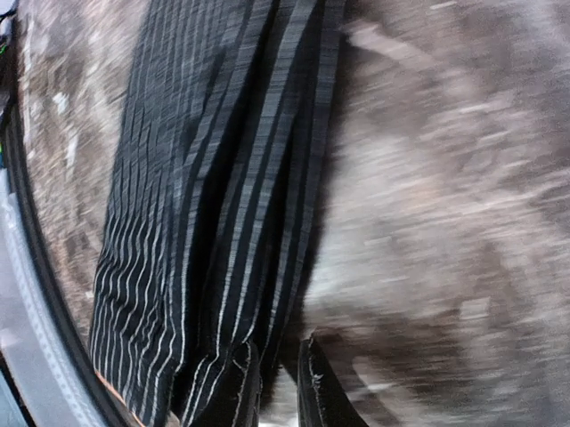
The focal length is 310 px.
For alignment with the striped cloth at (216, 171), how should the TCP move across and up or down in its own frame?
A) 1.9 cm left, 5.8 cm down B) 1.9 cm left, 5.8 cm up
B
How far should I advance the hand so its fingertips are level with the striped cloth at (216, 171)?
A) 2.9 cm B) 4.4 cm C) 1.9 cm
A
